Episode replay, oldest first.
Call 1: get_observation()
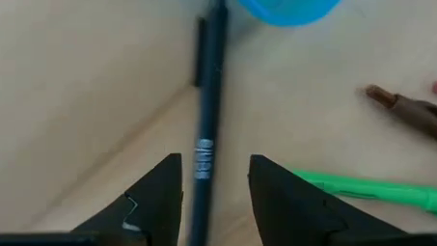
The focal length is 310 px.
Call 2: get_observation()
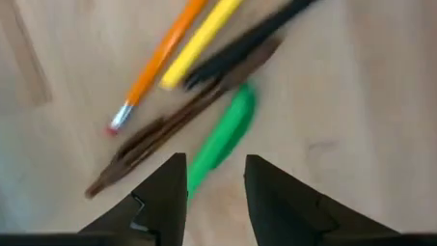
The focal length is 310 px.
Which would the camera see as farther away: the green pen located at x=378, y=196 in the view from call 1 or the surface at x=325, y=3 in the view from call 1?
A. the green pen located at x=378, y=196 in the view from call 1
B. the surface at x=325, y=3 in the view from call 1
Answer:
A
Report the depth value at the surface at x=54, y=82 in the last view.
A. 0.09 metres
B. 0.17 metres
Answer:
B
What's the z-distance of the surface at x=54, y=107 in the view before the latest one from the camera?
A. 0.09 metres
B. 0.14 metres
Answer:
B
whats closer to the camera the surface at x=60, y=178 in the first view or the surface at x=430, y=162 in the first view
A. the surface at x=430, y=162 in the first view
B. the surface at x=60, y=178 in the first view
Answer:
B
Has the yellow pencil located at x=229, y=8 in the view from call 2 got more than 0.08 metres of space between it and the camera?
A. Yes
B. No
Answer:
A
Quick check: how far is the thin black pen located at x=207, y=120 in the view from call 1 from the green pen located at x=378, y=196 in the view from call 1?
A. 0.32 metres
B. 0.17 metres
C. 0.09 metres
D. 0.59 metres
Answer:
C
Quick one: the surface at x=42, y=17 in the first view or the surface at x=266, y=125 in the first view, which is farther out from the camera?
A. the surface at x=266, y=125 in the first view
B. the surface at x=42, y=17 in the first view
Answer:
A
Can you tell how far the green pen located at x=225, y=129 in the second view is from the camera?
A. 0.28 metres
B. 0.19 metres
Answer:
B
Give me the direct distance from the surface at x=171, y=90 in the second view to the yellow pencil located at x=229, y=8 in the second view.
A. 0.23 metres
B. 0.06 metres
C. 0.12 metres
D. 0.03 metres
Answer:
B
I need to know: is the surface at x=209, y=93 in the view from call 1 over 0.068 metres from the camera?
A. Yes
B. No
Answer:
A
